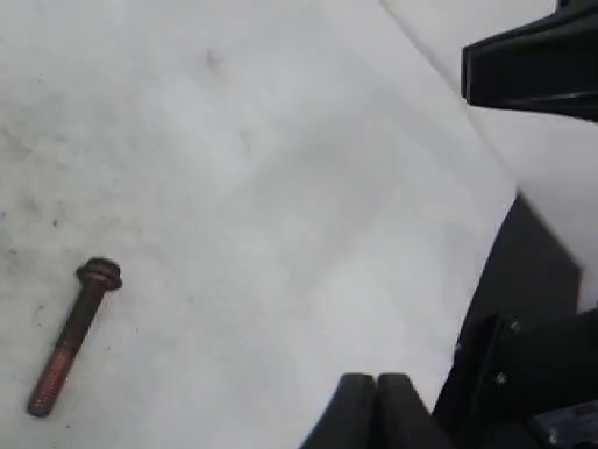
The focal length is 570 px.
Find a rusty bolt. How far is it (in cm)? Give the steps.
Position in the image: (72, 339)
Endpoints: (27, 407), (109, 259)
Size in pixels = √((109 - 27)² + (407 - 259)²) = 169 px
Real size ≈ 7.5 cm
Distance from the camera = focal length · real size / size in pixels = 570 · 7.5 / 169 = 25.3 cm
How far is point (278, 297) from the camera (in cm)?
36.6
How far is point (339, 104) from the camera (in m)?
0.54
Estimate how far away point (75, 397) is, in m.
0.25
